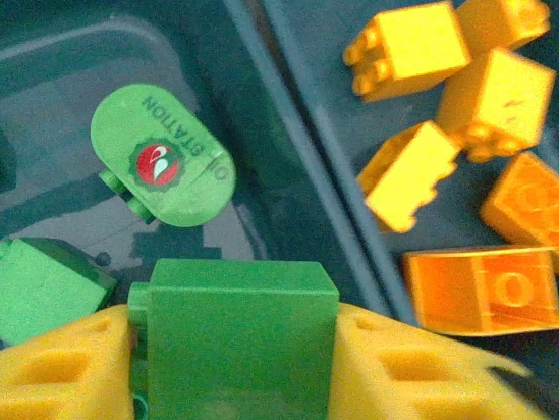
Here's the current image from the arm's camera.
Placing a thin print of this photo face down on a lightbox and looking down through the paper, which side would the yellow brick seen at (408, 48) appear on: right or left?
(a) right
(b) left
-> b
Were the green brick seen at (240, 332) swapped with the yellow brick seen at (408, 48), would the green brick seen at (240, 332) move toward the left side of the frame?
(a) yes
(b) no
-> b
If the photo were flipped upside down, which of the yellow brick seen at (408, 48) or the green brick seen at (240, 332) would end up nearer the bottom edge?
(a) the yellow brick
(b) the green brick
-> a
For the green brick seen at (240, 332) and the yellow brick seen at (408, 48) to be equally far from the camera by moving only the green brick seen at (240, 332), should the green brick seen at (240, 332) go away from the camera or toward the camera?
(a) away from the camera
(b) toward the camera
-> a
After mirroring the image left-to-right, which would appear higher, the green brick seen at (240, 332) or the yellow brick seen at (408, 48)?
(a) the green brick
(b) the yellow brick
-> b
